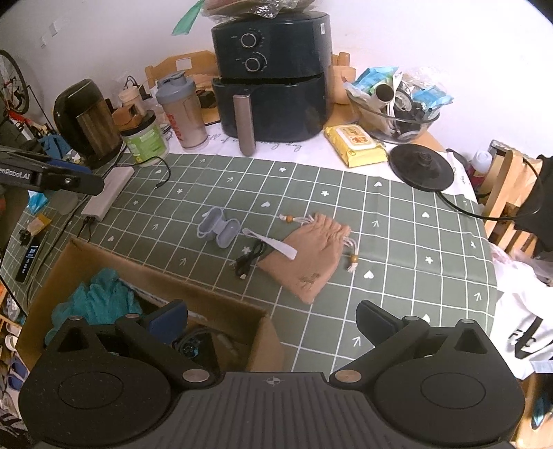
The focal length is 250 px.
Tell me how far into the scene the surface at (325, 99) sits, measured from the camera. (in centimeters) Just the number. 51.7
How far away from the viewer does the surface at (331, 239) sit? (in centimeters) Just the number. 38.2
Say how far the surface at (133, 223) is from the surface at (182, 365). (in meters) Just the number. 0.494
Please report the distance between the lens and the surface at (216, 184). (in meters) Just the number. 0.510
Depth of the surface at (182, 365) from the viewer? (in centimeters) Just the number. 6.1
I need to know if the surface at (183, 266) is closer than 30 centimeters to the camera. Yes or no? No.
